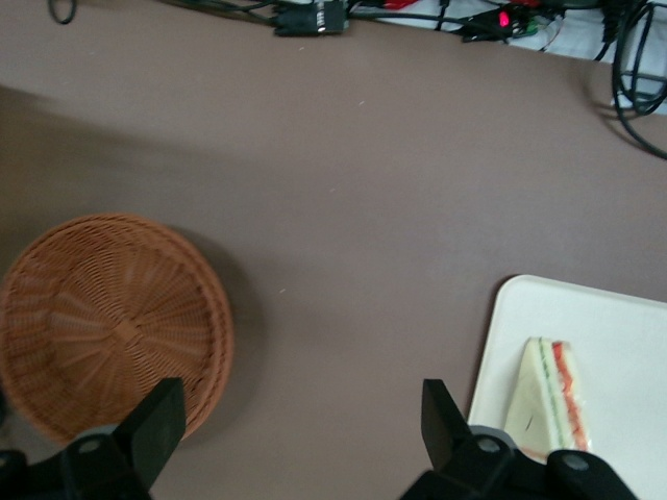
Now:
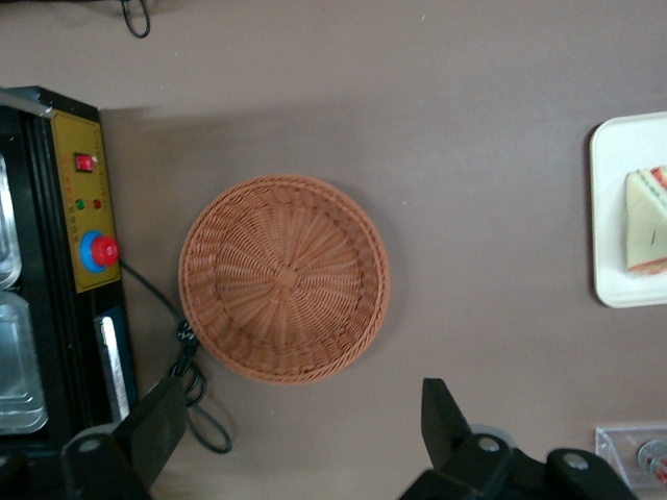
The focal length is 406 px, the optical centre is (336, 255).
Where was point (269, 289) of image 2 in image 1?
[105, 336]
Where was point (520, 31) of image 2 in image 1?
[458, 151]
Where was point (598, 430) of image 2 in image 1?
out of view
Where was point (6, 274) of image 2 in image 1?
out of view
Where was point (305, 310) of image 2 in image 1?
[138, 373]
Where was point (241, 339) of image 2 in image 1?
[54, 382]
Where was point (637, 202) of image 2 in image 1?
[526, 375]
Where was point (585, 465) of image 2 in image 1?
on the gripper
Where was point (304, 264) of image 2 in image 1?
[152, 321]
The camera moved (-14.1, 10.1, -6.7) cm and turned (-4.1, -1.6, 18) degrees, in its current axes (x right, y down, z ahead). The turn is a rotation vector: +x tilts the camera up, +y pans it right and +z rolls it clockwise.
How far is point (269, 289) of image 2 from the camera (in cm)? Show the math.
Same point in image 1: (105, 336)
Lens distortion: small
Corrected for the turn = (105, 336) rotated by (4.1, 1.6, -18) degrees = (154, 369)
Parallax in x = 154 − 269 = -115 px
Pixels from centre = 154 − 336 = -182 px
Depth = (focal length × move right − pixels from centre × move ahead) ÷ parallax = (406 × (-14.1) − (-182) × (-6.7)) ÷ (-115) = (-5724.6 − 1219.4) ÷ (-115) = -6944 ÷ (-115) = 60.4 cm
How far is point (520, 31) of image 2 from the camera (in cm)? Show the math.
Same point in image 1: (458, 151)
Lens distortion: small
Corrected for the turn = (458, 151) rotated by (4.1, 1.6, -18) degrees = (429, 83)
Parallax in x = 429 − 520 = -91 px
Pixels from centre = 429 − 336 = 93 px
Depth = (focal length × move right − pixels from centre × move ahead) ÷ parallax = (406 × (-14.1) − 93 × (-6.7)) ÷ (-91) = (-5724.6 − (-623.1)) ÷ (-91) = -5101.5 ÷ (-91) = 56.1 cm
